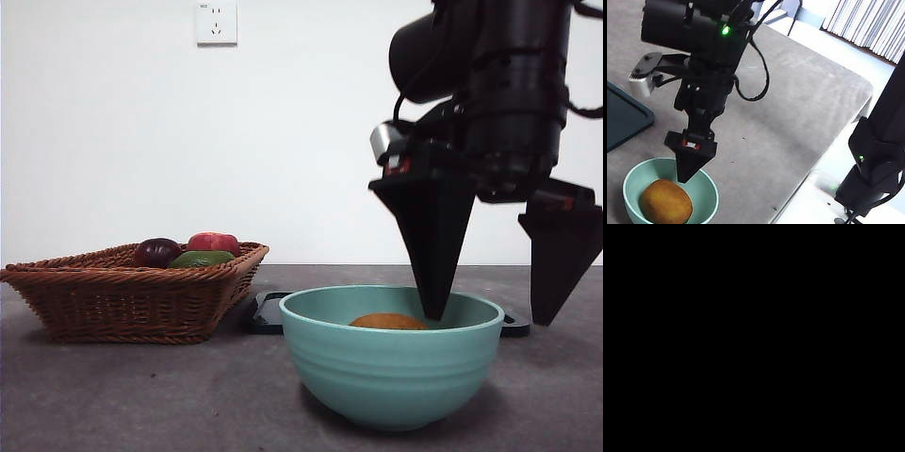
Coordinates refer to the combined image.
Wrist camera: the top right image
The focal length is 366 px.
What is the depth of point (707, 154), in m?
0.456
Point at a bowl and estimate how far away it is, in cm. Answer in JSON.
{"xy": [706, 201], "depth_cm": 48.6}
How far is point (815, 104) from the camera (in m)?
0.826
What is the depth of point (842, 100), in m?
0.872
